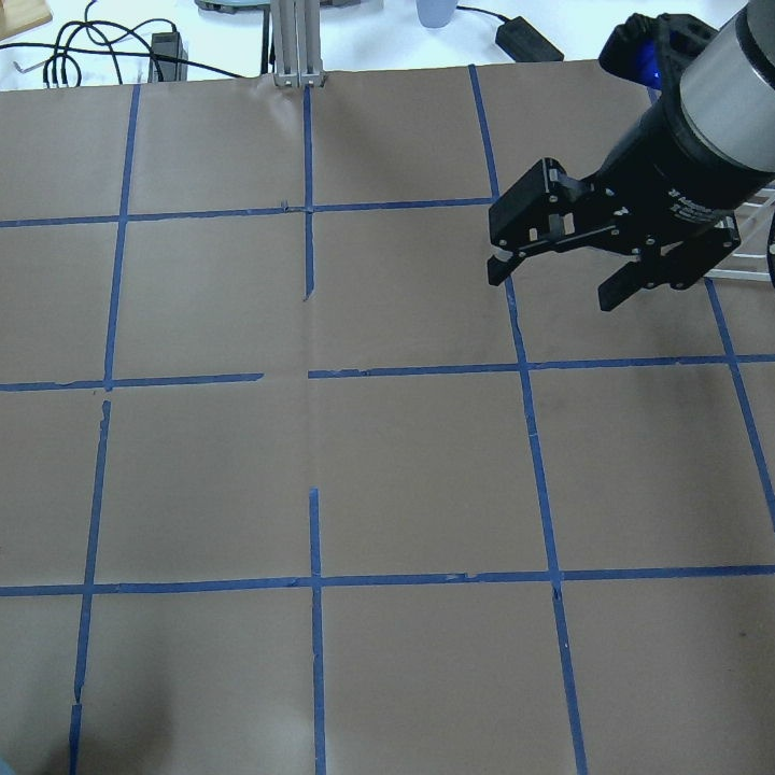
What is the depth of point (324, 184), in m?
0.997
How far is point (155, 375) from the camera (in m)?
0.899
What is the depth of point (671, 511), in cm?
79.9
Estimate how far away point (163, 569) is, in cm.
79.9
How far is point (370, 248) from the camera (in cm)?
95.0
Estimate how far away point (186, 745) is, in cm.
72.6
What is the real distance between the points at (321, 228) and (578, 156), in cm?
35.6
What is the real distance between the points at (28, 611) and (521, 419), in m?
0.574
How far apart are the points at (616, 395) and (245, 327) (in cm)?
43.6
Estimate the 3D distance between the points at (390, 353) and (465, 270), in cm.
14.9
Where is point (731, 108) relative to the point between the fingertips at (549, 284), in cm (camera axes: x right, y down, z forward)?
2.5, -6.0, -18.6
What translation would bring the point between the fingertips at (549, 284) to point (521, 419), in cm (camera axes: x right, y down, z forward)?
7.0, 11.1, 30.0
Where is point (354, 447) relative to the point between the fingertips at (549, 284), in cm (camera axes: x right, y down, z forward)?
-11.8, 14.2, 29.4
